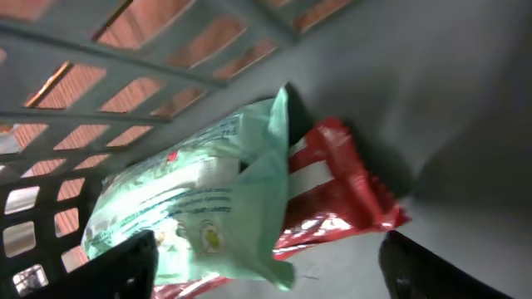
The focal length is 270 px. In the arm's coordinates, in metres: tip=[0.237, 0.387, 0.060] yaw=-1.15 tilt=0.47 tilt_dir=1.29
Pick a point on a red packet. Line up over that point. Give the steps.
Red packet: at (341, 191)
Going straight down, the gripper lands at: (265, 245)
Offset right in the image: about 0.023 m
Offset up in the image: about 0.018 m
Image right, in the arm's axes = (cos(yaw), sin(yaw)) = (cos(-1.15), sin(-1.15)) = (0.408, -0.913)
Image up, in the arm's axes = (-sin(yaw), cos(yaw)) = (0.913, 0.408)
Move = offset right * image right + offset up * image up = 0.023 * (0.408, -0.913) + 0.018 * (0.913, 0.408) = (0.026, -0.014) m
Target = tip + move = (0.237, 0.387) + (0.026, -0.014) = (0.263, 0.373) m
Distance to move = sqrt(0.026^2 + (-0.014)^2) = 0.030 m
Lined up already (within 0.02 m)? 0.030 >= 0.02, so no
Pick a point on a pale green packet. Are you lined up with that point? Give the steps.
Pale green packet: at (192, 224)
Going straight down, the gripper lands at: (265, 245)
Offset right in the image: about -0.021 m
Offset up in the image: about 0.009 m
Image right, in the arm's axes = (cos(yaw), sin(yaw)) = (cos(-1.15), sin(-1.15)) = (0.408, -0.913)
Image up, in the arm's axes = (-sin(yaw), cos(yaw)) = (0.913, 0.408)
Move = offset right * image right + offset up * image up = -0.021 * (0.408, -0.913) + 0.009 * (0.913, 0.408) = (0.000, 0.023) m
Target = tip + move = (0.237, 0.387) + (0.000, 0.023) = (0.237, 0.410) m
Distance to move = sqrt(0.000^2 + 0.023^2) = 0.023 m
Lined up (within 0.02 m)? 0.023 >= 0.02, so no
